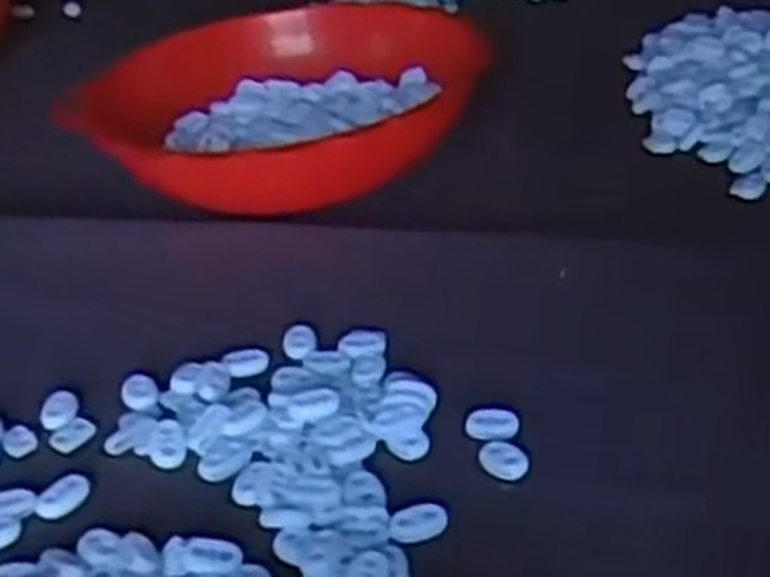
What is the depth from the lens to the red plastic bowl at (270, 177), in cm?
76.2
